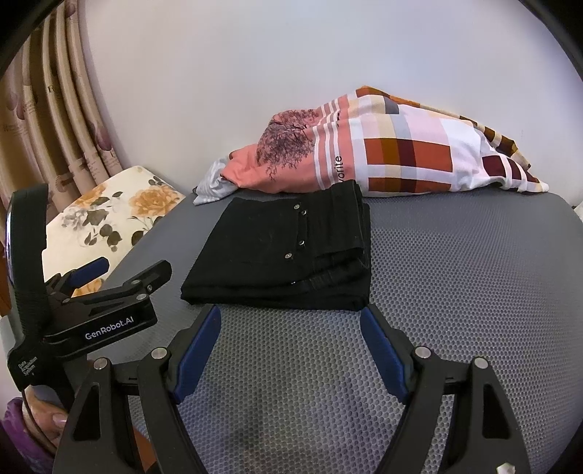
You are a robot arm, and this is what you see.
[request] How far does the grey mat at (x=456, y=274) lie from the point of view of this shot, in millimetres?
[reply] 236
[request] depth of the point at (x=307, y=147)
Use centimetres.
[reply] 42.2
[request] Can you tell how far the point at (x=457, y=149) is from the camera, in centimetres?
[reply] 31.1
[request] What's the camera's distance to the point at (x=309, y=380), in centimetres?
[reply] 19.7
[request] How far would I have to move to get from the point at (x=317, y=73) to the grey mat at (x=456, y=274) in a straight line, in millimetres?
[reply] 520
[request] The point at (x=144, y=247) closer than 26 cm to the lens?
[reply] No.
